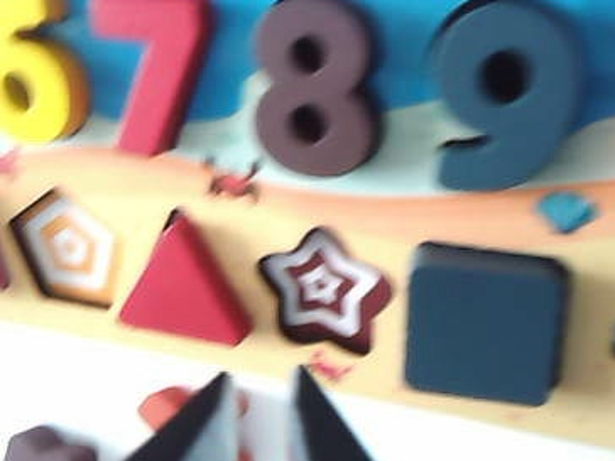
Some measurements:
How much greater is the camera distance to the spot at (173, 289) than to the spot at (311, 159)?
3.2 cm
depth of the spot at (218, 32)
19.7 cm
Distance, the spot at (419, 401) to the spot at (311, 159)?
7.8 cm
